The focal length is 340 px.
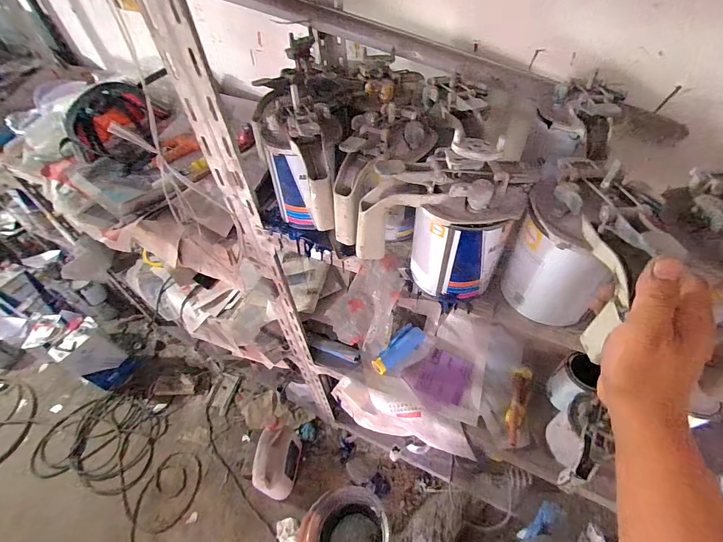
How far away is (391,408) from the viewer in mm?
835

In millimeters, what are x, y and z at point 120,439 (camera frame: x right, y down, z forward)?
(-1012, 707, 1428)

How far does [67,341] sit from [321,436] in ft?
3.546

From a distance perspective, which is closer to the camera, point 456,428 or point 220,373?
point 456,428

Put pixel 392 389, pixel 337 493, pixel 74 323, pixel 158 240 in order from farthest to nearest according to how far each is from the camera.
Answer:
pixel 74 323 > pixel 392 389 > pixel 158 240 > pixel 337 493

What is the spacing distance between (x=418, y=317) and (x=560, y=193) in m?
0.740

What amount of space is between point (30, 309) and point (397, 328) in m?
1.828

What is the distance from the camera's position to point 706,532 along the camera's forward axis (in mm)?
214

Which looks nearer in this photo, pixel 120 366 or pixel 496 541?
pixel 496 541

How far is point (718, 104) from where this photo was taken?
1.679 ft

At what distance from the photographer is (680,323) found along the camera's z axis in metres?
0.237

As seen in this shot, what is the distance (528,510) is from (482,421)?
0.592 meters

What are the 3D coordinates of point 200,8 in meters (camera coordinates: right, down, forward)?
(-0.373, -0.608, 0.787)

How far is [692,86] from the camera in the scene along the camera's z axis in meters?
0.506

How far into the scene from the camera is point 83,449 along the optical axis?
139.7 cm

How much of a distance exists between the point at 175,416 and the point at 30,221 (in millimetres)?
1060

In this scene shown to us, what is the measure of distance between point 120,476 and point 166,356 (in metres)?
0.492

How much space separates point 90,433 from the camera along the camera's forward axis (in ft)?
4.741

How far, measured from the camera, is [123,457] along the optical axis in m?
1.379

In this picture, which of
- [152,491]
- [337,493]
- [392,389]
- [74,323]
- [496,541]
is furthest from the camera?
[74,323]

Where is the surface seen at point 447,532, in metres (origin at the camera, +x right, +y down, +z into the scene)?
(0.281, 0.858, 1.115)

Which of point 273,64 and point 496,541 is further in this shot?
point 496,541

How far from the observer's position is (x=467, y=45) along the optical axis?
59.0cm
